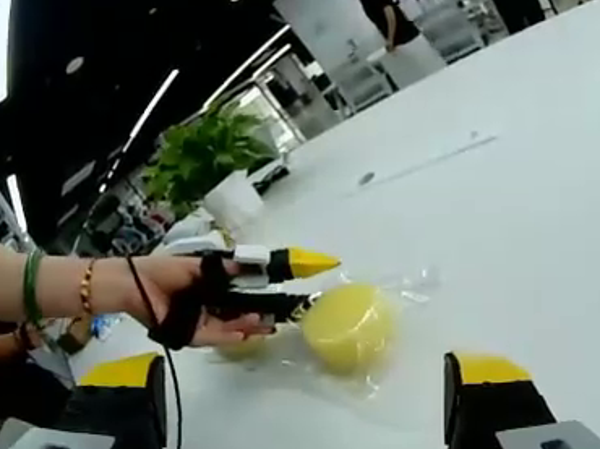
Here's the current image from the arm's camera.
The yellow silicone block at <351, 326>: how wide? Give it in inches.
2.9
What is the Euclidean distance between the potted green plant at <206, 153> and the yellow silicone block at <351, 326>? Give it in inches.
27.6
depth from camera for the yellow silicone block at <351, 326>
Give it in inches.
10.1
